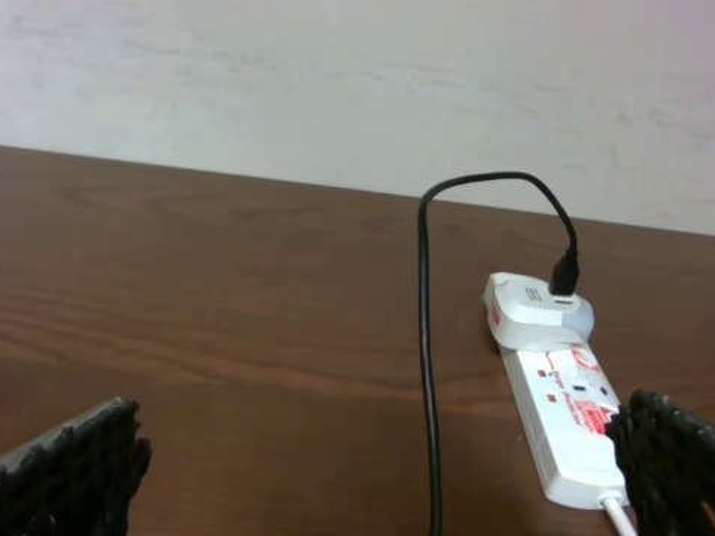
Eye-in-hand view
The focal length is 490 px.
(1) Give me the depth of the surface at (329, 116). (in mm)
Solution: Roughly 573 mm from the viewpoint.
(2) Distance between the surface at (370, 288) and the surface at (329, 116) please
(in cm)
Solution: Looks like 24.7 cm.
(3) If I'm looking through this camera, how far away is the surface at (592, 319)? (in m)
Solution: Close to 0.340 m.
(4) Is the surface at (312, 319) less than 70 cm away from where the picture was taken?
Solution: yes
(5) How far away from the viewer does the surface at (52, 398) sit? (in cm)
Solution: It's 29.7 cm away.
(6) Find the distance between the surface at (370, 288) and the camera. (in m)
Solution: The depth is 0.432 m.
